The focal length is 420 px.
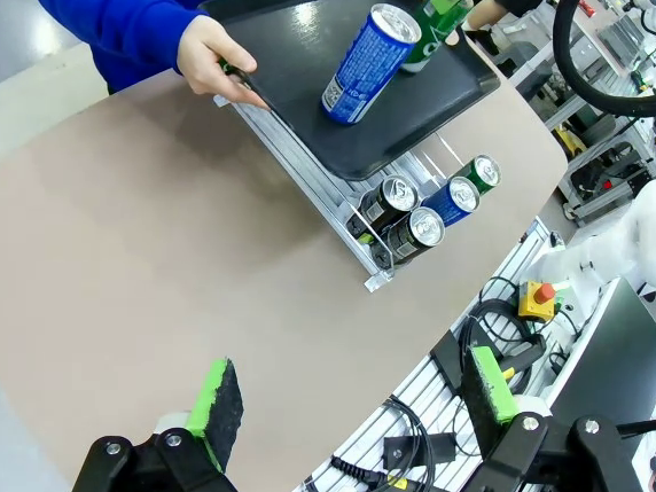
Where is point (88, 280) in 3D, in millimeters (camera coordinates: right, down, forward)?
(-294, 42, 453)

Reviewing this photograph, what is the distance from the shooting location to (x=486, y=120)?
836mm

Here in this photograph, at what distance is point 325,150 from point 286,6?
9.98 inches

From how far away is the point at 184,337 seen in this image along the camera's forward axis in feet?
1.56

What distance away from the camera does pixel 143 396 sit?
435mm

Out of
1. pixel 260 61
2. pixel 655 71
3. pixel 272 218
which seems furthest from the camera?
pixel 655 71

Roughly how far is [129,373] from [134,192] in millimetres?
235

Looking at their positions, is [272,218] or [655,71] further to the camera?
[655,71]

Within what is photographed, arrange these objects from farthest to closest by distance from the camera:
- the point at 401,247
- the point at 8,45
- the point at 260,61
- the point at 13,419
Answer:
the point at 8,45
the point at 13,419
the point at 401,247
the point at 260,61

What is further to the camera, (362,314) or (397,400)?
(397,400)

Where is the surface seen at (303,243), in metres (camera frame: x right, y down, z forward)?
(-0.034, -0.003, 0.576)

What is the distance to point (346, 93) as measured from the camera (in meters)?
0.43

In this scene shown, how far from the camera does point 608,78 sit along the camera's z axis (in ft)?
5.16

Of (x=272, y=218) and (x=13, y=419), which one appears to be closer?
(x=272, y=218)

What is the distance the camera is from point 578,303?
85.4 centimetres

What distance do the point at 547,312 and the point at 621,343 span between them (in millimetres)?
336

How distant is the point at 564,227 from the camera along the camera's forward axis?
7.392 ft

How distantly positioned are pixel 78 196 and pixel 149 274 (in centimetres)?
14.7

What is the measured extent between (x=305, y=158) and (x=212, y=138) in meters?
0.14

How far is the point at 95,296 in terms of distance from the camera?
45.0cm

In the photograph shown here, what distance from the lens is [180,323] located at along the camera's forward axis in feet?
1.57

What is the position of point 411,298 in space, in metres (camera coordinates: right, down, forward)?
(0.125, 0.079, 0.611)

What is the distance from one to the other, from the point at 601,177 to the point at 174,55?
7.981 ft
